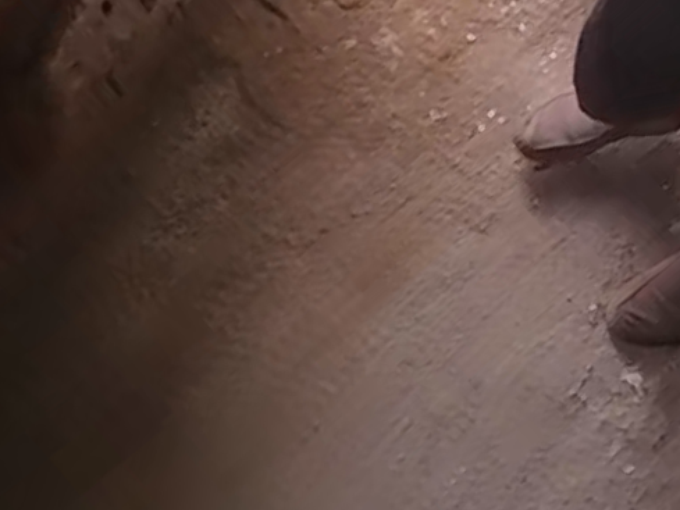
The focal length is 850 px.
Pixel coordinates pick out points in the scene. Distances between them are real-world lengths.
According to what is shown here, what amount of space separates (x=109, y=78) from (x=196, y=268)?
271 millimetres

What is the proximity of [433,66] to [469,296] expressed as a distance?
34.2 centimetres

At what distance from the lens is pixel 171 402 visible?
1119 mm

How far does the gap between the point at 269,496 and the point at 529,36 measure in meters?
0.726

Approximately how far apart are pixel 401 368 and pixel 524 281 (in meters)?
0.203

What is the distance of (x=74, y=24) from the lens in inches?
40.92

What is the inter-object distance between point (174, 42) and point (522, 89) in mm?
493

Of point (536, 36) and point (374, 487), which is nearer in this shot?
point (374, 487)

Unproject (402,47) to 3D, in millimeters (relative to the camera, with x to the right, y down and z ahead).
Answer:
(93, -302, 1230)

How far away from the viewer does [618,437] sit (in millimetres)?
1069

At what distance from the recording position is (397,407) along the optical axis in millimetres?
1102

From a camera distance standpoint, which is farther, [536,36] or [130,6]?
[536,36]

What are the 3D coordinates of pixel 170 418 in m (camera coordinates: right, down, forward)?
(-0.209, 0.205, 1.114)

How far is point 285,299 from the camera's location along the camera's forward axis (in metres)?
1.159

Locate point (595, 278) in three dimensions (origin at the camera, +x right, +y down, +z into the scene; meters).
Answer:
(0.345, 0.032, 1.120)

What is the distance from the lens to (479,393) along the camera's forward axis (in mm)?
1097

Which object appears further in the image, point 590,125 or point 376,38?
point 376,38

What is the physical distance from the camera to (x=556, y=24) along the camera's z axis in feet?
3.988

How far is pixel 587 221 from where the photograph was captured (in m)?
1.135

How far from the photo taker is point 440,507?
1.066 metres

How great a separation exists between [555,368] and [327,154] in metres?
0.430
